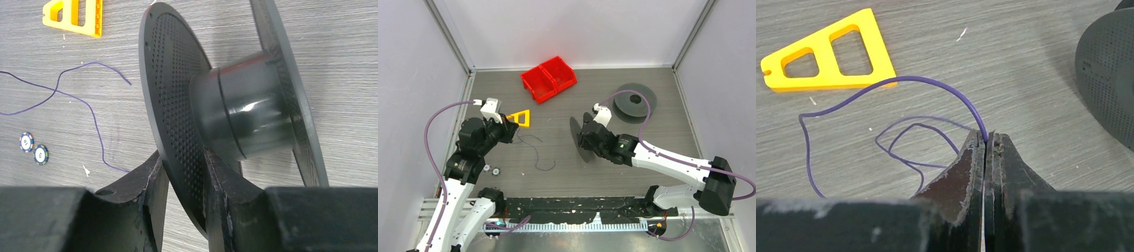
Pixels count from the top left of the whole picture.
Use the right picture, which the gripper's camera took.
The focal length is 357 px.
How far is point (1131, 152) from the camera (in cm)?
45.0
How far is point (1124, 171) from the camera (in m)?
0.439
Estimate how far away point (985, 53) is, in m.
0.446
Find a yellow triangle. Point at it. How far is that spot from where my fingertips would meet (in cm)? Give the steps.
Where the fingertips would meet: at (989, 138), depth ≈ 14.9 cm
Yellow triangle: at (828, 52), depth ≈ 38.2 cm
Forward = object depth - fingertip depth = 38.2 - 14.9 = 23.3 cm
Right of the fingertips ≈ -17.9 cm
Down from the fingertips ≈ -6.3 cm
Straight-line distance = √(forward² + right² + down²) = √(23.3² + (-17.9)² + (-6.3)²) = 30.0 cm
